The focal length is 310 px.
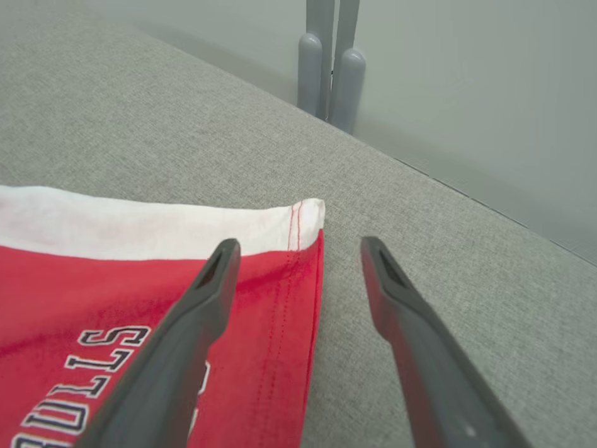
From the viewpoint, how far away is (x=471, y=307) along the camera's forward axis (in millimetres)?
176

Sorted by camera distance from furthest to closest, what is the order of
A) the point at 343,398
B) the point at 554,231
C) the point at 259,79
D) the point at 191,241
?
the point at 259,79
the point at 554,231
the point at 191,241
the point at 343,398

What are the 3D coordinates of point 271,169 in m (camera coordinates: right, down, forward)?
(-0.019, -0.037, 0.214)

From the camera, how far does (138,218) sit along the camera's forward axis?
0.175 meters

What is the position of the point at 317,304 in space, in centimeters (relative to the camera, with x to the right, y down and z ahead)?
(1.0, 4.1, 15.9)

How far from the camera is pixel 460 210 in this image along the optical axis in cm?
19.1

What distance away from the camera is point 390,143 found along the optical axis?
51.6cm

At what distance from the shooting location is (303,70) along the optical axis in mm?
495

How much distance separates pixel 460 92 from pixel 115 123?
0.386 metres

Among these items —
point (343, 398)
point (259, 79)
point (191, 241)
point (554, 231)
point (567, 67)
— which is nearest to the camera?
point (343, 398)

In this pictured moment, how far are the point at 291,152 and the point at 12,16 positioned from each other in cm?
33.5

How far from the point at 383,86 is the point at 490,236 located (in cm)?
33.5

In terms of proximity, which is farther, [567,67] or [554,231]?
[554,231]

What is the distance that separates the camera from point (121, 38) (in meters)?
0.279

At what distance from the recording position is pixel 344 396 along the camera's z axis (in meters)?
0.147

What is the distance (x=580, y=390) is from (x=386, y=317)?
154 millimetres

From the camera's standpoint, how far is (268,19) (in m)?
0.463

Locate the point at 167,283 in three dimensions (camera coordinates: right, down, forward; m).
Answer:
(-0.066, 0.030, 0.154)

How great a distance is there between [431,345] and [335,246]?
4.59 inches

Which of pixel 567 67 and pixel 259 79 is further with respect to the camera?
pixel 259 79

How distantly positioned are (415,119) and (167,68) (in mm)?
346

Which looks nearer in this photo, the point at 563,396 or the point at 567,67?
the point at 563,396

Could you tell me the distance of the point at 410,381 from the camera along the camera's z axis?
0.074m
